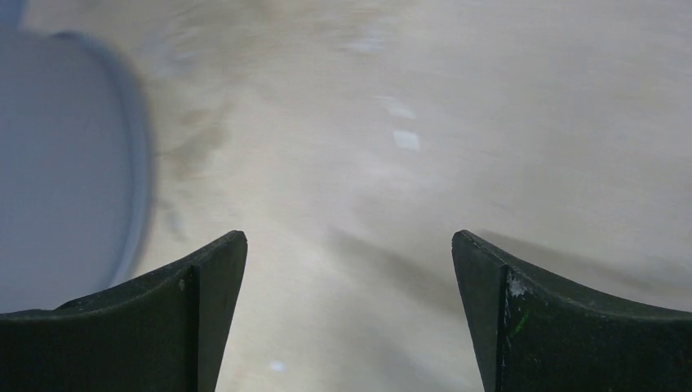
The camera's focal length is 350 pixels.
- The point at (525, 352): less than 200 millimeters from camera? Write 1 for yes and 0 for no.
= 1
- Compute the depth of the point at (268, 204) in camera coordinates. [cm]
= 20.9
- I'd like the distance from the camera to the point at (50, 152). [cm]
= 31.0
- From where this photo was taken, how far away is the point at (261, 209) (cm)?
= 21.2
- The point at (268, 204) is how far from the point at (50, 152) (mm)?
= 247
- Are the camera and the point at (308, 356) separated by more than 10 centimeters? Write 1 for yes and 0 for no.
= 1
